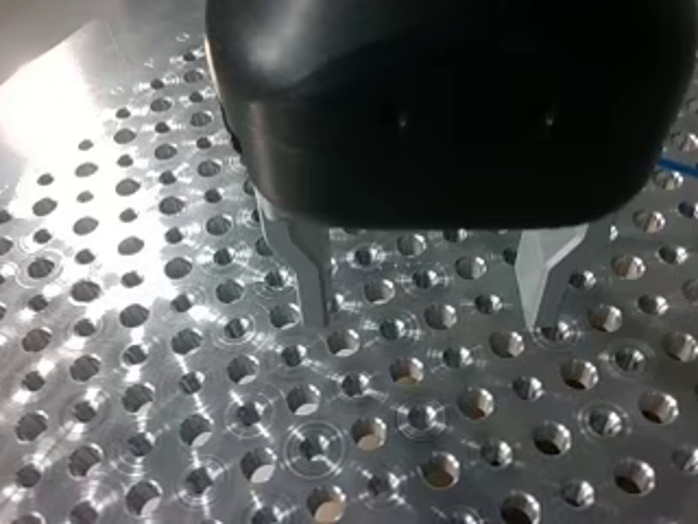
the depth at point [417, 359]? 18.0 cm.
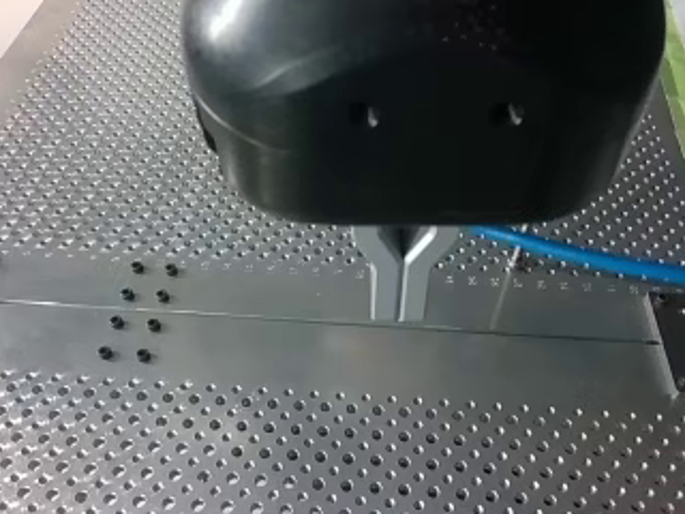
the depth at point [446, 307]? 55.5 cm.
